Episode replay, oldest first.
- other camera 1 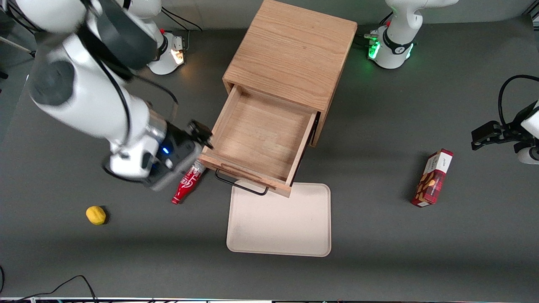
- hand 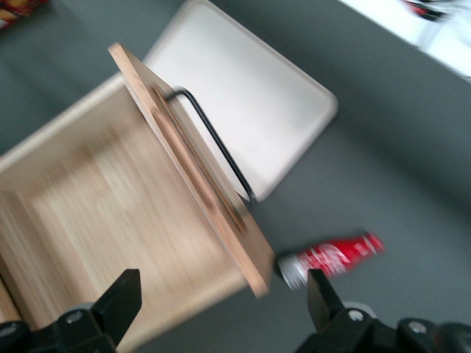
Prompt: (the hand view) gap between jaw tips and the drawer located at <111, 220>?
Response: About 285 mm.

